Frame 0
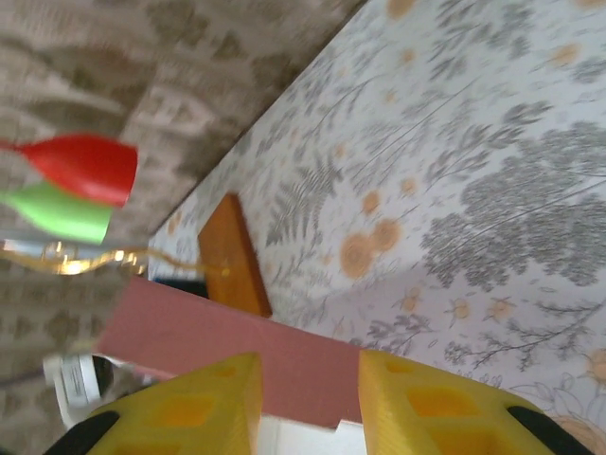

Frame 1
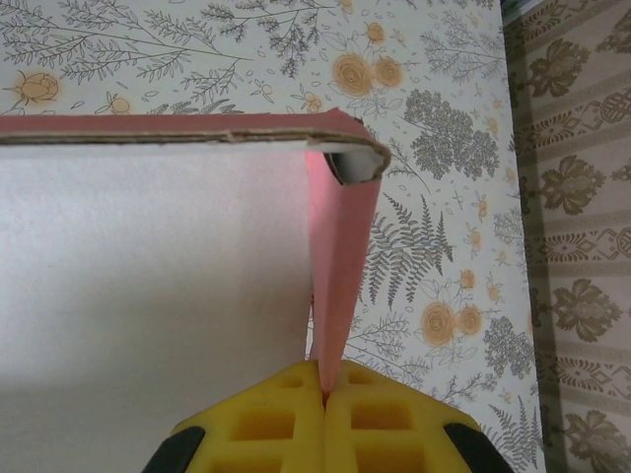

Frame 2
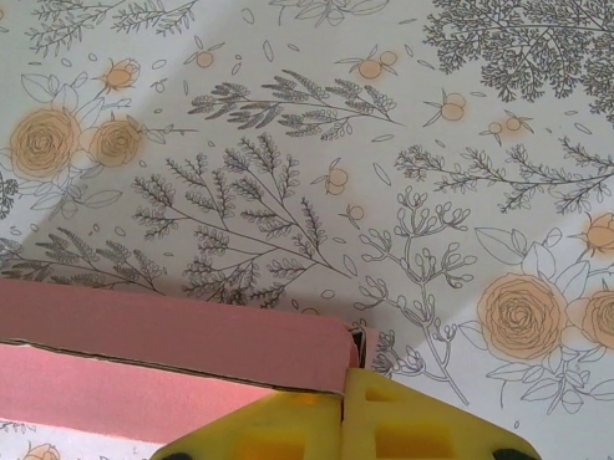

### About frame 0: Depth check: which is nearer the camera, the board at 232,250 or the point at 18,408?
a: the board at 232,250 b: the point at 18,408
a

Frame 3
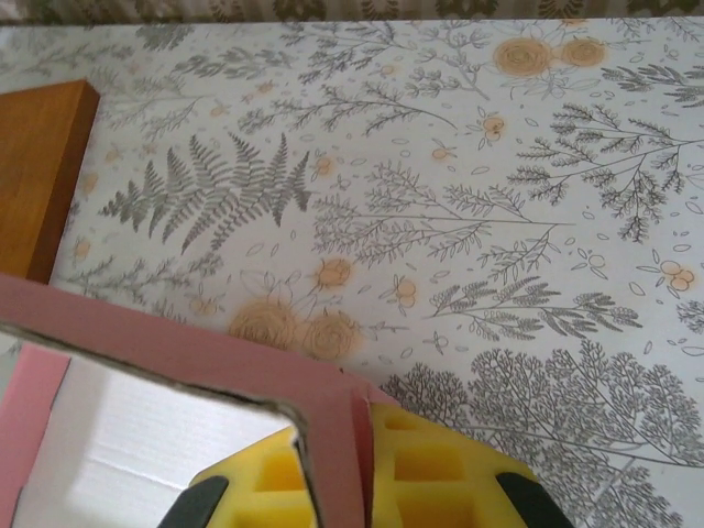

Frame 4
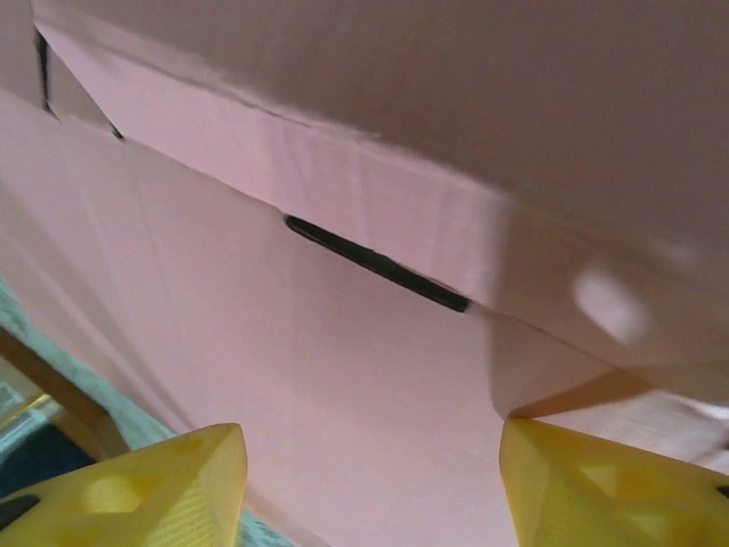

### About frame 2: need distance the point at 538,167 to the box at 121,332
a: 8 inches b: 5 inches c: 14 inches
a

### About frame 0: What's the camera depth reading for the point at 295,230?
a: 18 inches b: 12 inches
a

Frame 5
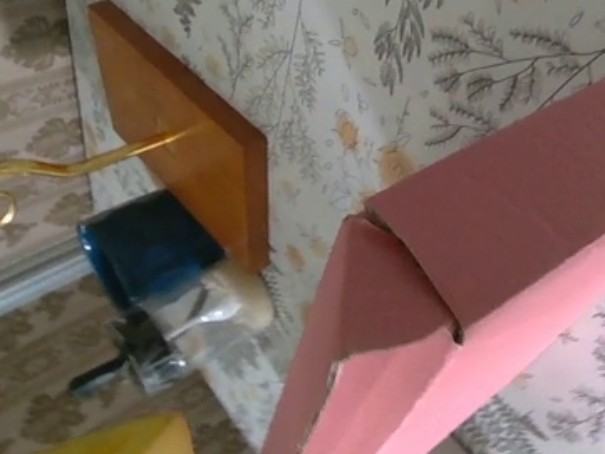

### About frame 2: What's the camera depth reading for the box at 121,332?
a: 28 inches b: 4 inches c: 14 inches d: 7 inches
b

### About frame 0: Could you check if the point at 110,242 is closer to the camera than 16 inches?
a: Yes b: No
b

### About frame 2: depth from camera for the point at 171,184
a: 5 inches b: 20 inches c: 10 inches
c

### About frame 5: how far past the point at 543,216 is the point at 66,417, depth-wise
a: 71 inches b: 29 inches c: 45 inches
b

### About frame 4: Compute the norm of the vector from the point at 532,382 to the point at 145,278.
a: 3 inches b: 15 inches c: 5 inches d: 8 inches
c

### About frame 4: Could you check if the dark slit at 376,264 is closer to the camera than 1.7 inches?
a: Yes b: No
b

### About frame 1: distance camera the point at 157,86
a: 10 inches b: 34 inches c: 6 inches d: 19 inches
a

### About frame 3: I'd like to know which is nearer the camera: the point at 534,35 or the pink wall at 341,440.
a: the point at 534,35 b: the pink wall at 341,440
b

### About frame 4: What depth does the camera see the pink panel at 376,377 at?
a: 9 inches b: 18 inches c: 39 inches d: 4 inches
d

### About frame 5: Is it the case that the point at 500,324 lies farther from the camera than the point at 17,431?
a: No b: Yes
a

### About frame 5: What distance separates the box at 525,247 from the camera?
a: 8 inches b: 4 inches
b

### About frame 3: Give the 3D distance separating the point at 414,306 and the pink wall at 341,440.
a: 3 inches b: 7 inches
b

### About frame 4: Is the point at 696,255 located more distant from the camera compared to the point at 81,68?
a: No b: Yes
a

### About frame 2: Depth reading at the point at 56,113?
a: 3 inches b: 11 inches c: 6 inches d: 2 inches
b

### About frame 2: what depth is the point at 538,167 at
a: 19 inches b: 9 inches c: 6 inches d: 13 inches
b

